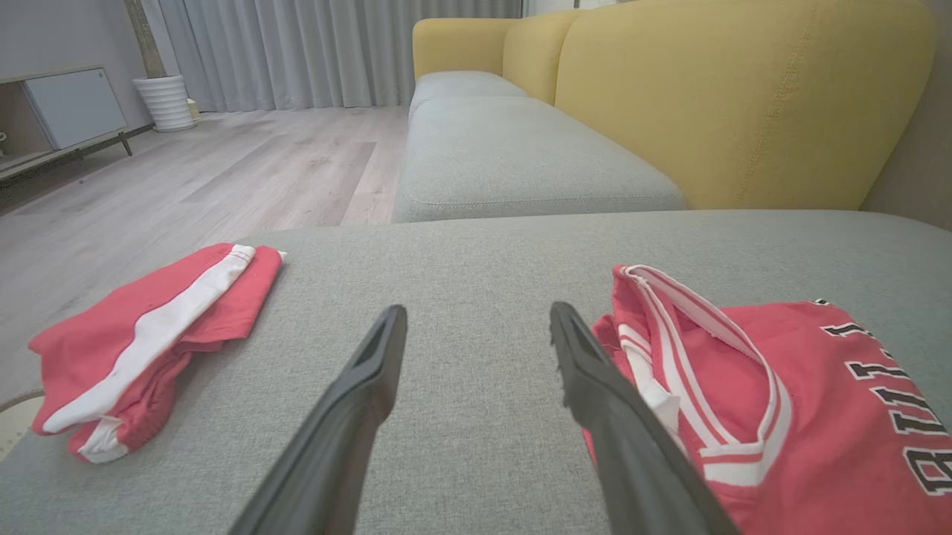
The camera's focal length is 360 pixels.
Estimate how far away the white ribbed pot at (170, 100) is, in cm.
246.7
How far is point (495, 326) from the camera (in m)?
0.294
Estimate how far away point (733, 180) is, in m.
0.646
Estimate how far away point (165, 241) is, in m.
1.219
